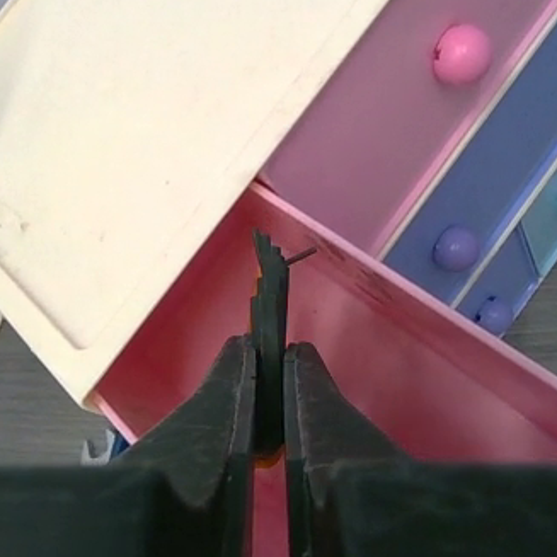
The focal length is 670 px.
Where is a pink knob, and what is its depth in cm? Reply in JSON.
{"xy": [462, 55], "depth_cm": 20.8}
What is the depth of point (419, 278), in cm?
27.3
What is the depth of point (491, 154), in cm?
26.5
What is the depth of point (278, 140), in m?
0.178
